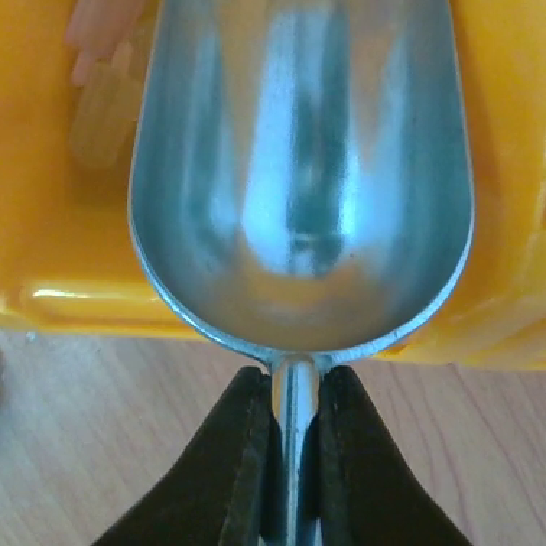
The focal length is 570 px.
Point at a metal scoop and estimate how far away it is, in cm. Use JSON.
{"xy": [299, 142], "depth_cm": 10.8}
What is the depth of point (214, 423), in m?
0.072
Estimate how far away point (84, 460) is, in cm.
19.4
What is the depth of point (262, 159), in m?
0.107
